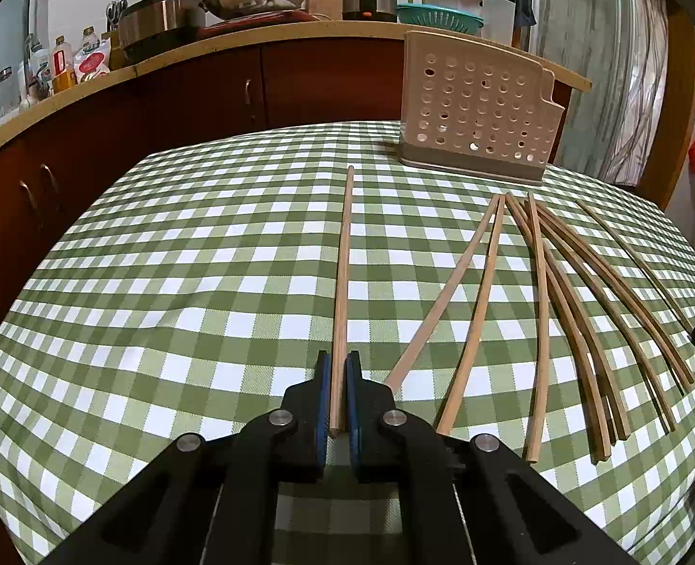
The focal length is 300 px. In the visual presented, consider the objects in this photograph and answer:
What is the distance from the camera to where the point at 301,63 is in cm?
50.2

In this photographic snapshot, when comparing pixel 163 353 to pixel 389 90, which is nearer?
pixel 163 353

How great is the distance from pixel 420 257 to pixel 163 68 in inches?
30.42

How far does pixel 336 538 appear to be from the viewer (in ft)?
0.25

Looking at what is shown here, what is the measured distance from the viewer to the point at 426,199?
241mm

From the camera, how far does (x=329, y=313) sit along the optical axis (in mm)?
152

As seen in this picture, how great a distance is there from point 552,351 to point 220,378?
0.18 m

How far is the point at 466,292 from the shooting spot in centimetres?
16.6

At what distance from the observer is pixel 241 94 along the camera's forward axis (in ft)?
1.81

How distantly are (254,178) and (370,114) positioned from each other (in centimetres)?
44.2

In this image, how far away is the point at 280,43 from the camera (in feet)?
1.52

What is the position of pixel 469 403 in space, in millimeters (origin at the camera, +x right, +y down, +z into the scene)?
(56, 54, 118)

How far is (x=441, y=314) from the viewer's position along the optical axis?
6.01 inches

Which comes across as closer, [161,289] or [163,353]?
[163,353]

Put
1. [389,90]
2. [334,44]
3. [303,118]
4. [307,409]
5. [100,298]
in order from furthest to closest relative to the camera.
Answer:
[303,118] → [389,90] → [334,44] → [100,298] → [307,409]

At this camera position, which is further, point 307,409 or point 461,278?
point 461,278

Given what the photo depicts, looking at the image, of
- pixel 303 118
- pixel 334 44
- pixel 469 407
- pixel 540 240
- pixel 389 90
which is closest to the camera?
pixel 469 407

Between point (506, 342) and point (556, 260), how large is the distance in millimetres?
110

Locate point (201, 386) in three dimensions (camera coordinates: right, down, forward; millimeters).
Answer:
(-68, 48, 120)

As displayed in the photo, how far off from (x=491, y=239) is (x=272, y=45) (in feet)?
2.00

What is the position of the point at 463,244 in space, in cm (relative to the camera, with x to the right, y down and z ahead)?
(8.3, -2.8, 20.0)

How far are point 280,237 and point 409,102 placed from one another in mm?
190

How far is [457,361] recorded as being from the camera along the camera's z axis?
0.436 ft
